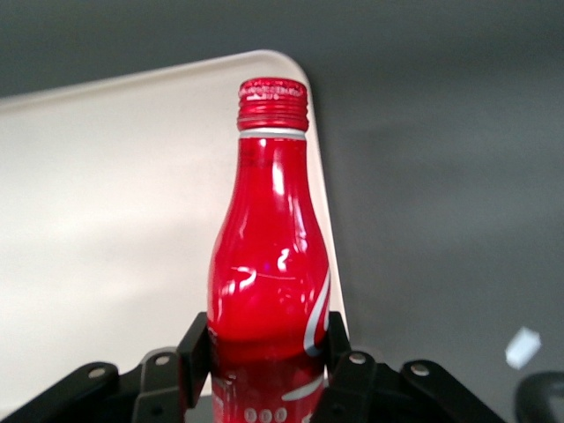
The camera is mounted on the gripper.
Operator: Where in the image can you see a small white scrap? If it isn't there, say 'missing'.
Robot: (523, 346)
